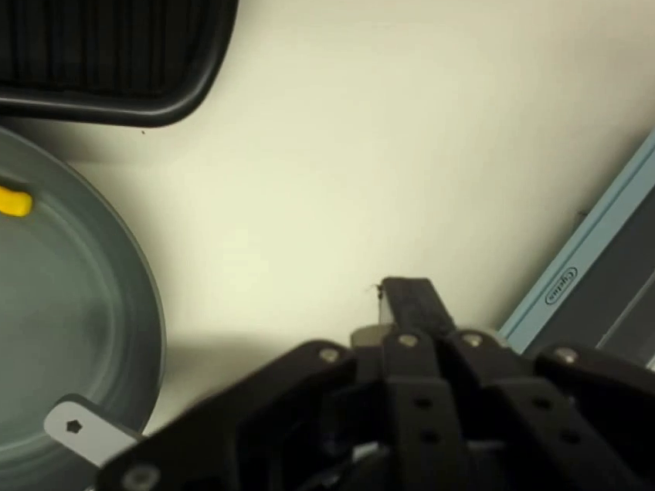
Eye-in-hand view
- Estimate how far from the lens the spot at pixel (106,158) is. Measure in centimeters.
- 32.0 cm
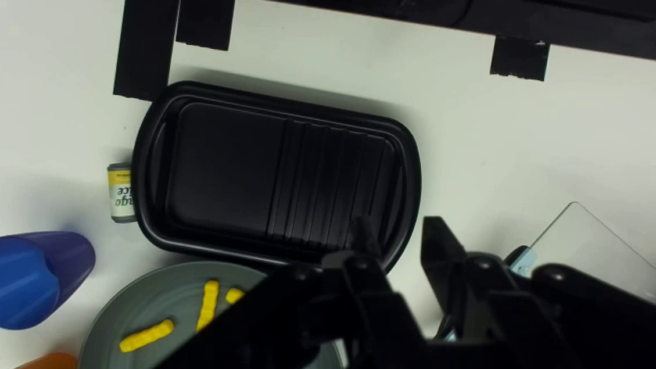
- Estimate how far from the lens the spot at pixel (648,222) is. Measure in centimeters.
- 41.4 cm
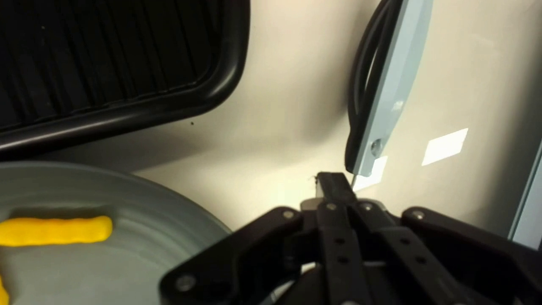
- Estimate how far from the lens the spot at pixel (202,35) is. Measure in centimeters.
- 18.4 cm
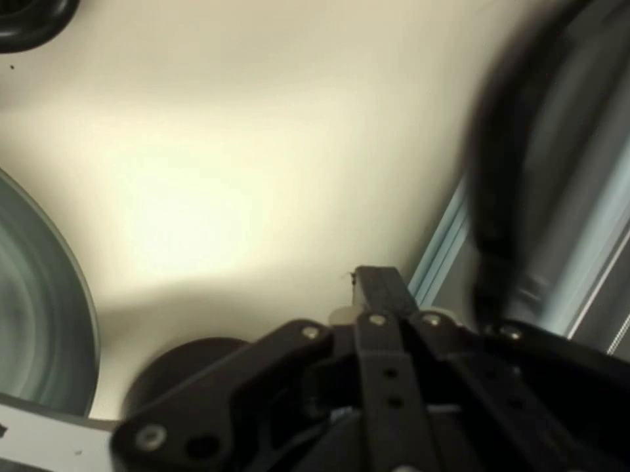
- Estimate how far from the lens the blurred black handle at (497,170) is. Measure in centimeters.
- 29.4 cm
